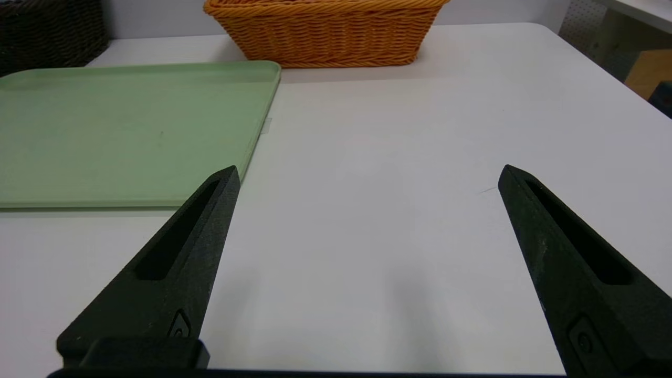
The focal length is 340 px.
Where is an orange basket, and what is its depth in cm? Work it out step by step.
Location: (300, 33)
Endpoints: (228, 33), (425, 33)
Size in the image = 425 - 228 = 197 px
True size ≈ 23.8 cm
Depth = focal length · true size / size in the image = 340 · 23.8 / 197 = 41.1 cm
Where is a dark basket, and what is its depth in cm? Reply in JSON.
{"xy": [52, 29], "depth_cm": 44.4}
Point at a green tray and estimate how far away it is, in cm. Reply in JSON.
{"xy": [119, 134], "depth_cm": 35.3}
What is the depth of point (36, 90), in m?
0.443
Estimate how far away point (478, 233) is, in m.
0.234
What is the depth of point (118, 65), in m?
0.503
